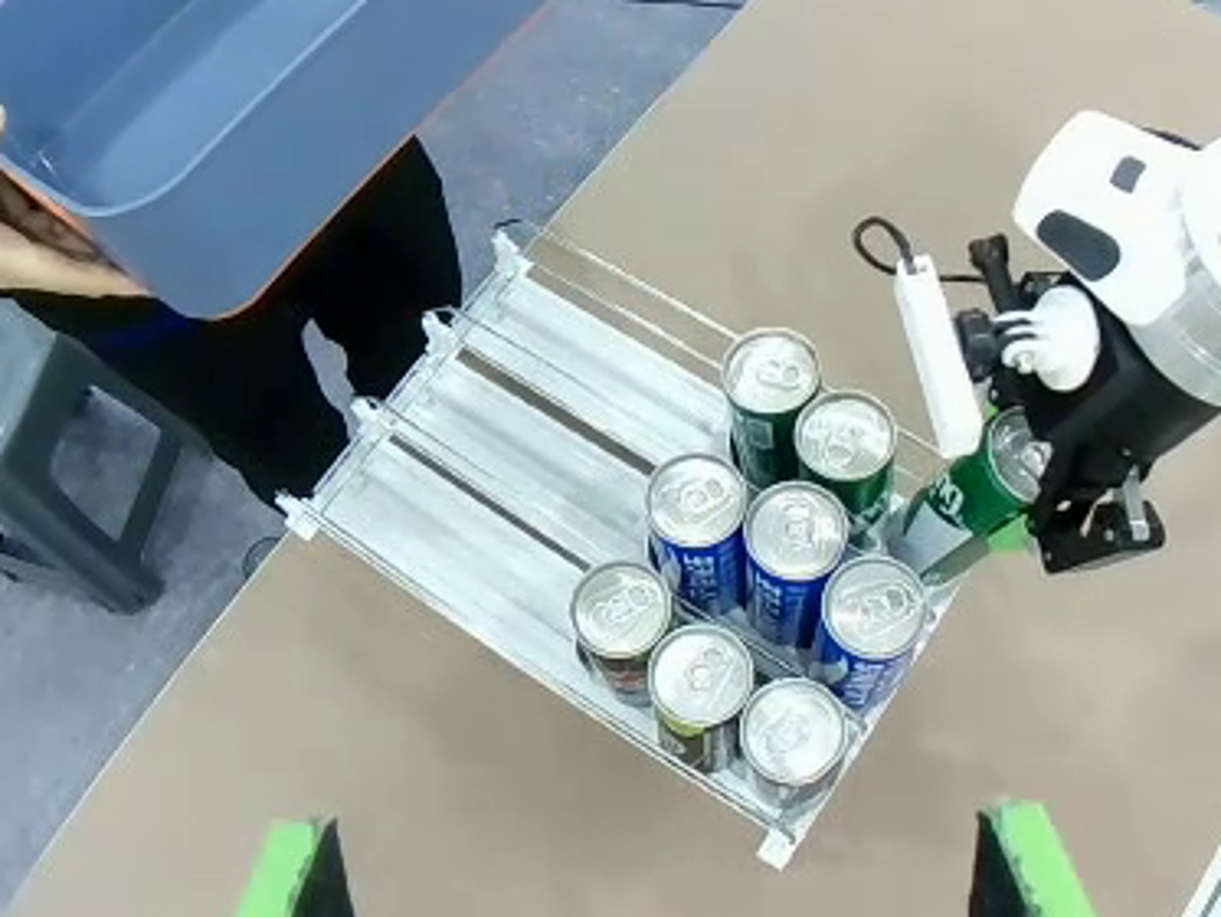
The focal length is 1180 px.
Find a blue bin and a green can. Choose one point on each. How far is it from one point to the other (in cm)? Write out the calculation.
Blue bin: pixel (217, 57), depth ≈ 57.3 cm
Green can: pixel (842, 433), depth ≈ 59.2 cm
Difference across the image ≈ 38.6 cm
Depth difference = 59.2 - 57.3 = 1.9 cm
Straight-line distance = √(difference across the image² + depth difference²) = √(38.6² + 1.9²) = 38.6 cm
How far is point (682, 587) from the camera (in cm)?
65.5
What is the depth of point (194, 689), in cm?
70.5
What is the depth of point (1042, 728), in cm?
66.4
